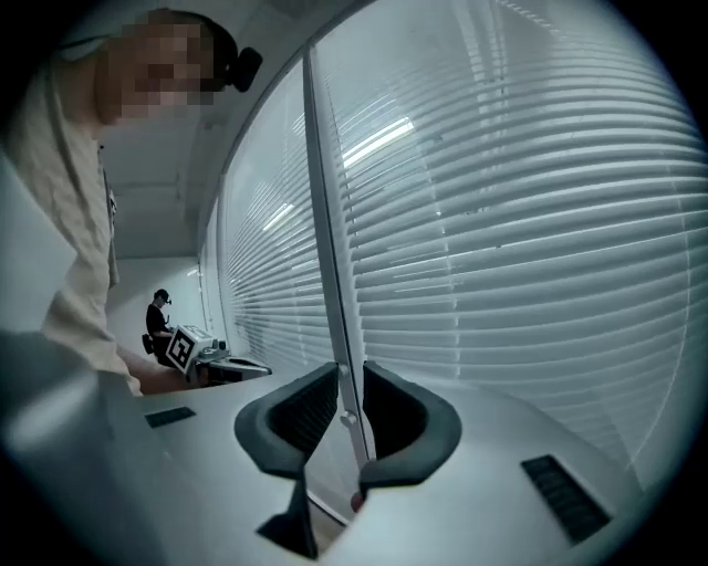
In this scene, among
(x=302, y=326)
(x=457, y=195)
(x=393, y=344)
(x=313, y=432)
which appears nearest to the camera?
(x=313, y=432)

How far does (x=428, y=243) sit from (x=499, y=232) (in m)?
0.089

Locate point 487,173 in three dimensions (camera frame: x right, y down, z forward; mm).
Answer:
(168, -133, 150)

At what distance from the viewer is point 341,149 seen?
0.932 ft

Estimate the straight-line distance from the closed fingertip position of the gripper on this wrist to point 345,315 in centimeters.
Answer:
16.9

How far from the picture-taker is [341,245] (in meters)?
0.285

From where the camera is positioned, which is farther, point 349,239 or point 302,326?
point 302,326

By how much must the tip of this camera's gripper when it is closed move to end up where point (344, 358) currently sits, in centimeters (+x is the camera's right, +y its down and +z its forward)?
(-0.5, 8.4, 16.8)

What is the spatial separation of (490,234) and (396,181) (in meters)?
0.151

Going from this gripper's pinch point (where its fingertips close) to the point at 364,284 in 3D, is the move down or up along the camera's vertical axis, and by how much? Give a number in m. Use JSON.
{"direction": "up", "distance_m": 0.046}

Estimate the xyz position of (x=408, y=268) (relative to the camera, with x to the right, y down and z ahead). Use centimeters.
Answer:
(8.2, -1.8, 22.9)

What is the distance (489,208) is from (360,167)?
0.711 ft

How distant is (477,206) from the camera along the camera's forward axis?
6.50 inches

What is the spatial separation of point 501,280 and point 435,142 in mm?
208

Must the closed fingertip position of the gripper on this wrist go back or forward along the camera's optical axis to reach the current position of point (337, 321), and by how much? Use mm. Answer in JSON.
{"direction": "forward", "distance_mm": 172}

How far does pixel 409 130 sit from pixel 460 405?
424 mm

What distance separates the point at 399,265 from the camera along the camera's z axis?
23.6 centimetres

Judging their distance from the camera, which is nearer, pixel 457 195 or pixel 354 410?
pixel 457 195

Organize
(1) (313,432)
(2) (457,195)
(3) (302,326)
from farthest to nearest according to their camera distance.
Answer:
(3) (302,326), (2) (457,195), (1) (313,432)

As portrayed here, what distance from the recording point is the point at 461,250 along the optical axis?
7.21 inches

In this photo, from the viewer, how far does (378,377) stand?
83 millimetres

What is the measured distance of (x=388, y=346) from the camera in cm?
25.5

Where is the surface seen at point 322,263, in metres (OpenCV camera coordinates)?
(-0.051, -0.030, 0.293)

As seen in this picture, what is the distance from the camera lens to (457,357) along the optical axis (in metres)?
0.191

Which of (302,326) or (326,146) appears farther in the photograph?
(302,326)

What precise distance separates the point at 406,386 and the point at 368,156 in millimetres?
322

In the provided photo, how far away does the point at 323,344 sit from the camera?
36.5 centimetres
